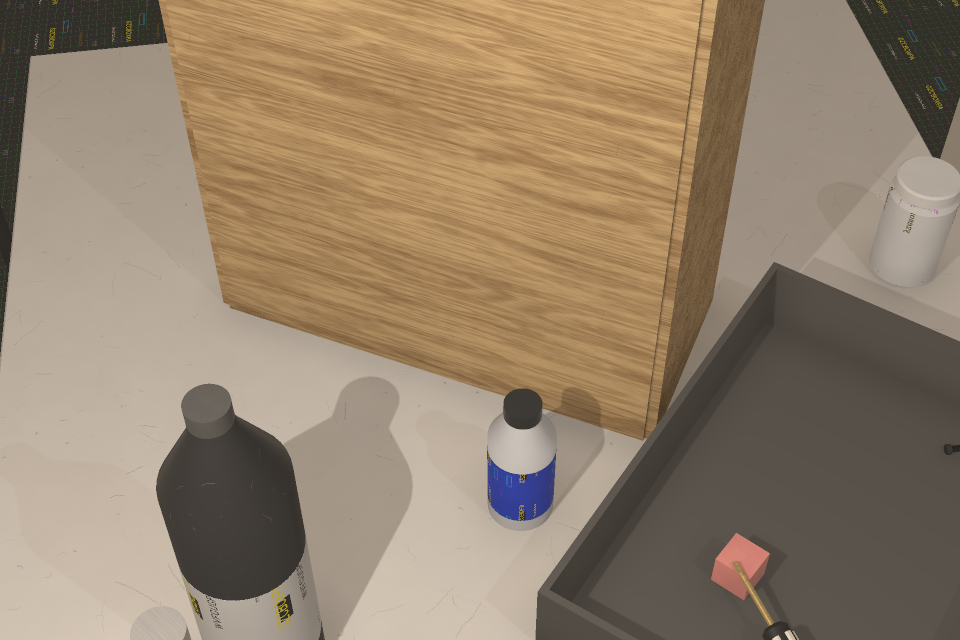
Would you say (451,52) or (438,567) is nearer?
(451,52)

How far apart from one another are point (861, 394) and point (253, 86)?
23.19 inches

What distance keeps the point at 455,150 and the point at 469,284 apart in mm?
143

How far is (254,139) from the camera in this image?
1121mm

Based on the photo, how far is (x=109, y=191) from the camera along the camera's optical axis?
1.414 m

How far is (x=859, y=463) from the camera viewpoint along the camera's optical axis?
1179 millimetres

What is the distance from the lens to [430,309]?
1.188 m

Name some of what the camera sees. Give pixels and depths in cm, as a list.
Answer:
- bottle [237,526]: 86.5 cm

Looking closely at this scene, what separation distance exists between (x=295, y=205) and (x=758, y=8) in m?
0.406

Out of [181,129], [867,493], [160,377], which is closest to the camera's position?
[867,493]

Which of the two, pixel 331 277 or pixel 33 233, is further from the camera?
pixel 33 233

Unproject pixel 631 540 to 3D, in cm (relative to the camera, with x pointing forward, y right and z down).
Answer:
(113.0, 12.3, 17.9)

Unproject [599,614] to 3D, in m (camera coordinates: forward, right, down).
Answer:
(1.085, 0.093, 0.230)

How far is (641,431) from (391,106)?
1.191ft

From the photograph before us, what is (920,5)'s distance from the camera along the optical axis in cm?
304.9

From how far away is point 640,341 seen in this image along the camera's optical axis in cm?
111.0

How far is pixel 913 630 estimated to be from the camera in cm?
107.4

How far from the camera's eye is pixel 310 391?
123.9 cm
